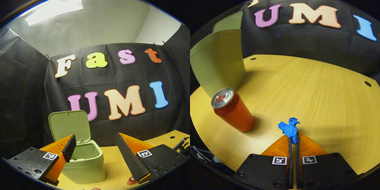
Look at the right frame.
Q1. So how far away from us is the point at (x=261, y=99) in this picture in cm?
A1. 26.7 cm

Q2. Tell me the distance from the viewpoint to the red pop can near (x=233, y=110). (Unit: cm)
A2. 12.9 cm

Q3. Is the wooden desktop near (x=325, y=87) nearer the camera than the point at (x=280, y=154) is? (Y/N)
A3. N

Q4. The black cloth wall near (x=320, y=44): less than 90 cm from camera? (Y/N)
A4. Y

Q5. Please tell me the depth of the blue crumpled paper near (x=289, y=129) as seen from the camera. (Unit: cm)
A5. 12.9 cm

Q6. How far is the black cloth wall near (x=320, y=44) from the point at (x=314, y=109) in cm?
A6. 53.4 cm

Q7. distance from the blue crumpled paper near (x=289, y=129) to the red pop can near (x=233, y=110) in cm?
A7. 10.5 cm

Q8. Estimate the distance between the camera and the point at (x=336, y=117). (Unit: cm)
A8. 19.9 cm

